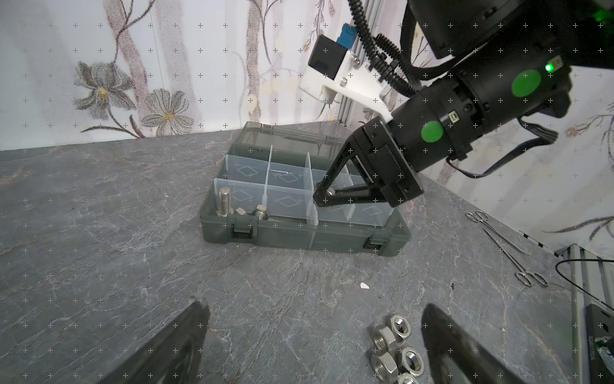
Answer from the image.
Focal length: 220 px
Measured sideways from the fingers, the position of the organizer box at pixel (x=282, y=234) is 40 mm left.
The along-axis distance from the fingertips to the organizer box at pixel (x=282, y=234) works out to 165 mm.
